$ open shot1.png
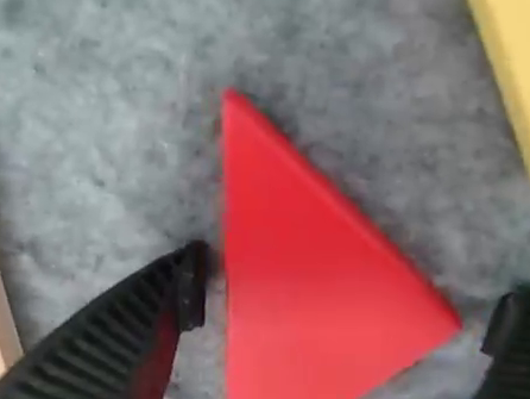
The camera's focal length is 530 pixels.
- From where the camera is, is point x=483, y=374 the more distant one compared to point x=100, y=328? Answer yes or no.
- yes
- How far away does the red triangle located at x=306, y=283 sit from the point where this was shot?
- 11 centimetres
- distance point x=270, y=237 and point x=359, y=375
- 4 centimetres
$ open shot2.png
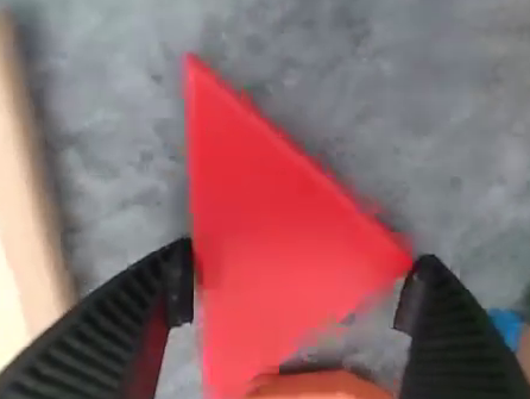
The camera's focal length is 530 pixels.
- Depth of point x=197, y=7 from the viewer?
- 10 centimetres
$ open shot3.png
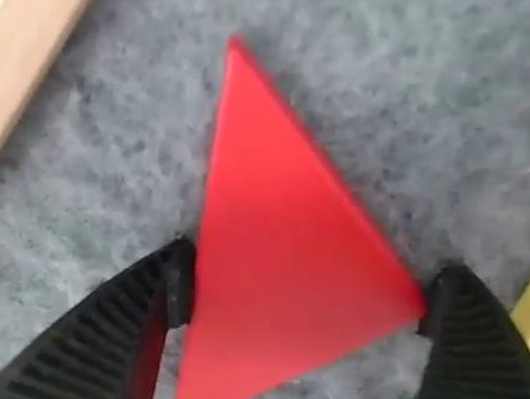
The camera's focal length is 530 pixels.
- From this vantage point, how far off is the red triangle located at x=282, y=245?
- 11 centimetres
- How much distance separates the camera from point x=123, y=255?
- 12 centimetres
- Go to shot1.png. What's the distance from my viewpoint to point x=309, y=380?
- 13 centimetres
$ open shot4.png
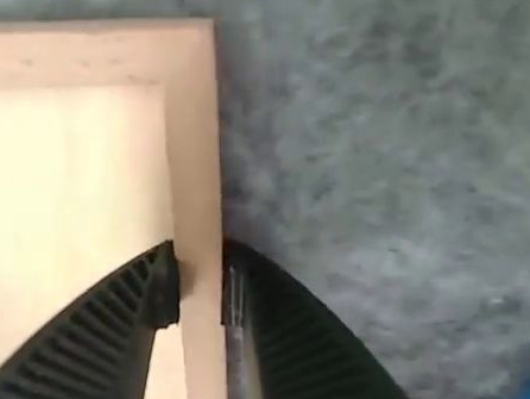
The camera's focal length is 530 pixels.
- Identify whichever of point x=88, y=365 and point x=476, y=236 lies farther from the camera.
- point x=476, y=236
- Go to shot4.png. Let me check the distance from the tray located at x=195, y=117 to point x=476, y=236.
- 7 centimetres
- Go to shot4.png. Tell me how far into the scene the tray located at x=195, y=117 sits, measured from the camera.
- 10 centimetres
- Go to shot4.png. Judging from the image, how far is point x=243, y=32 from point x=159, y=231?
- 5 centimetres
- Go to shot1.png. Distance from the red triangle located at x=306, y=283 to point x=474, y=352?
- 5 centimetres
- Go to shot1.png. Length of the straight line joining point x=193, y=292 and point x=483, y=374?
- 7 centimetres
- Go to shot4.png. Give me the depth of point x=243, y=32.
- 10 centimetres
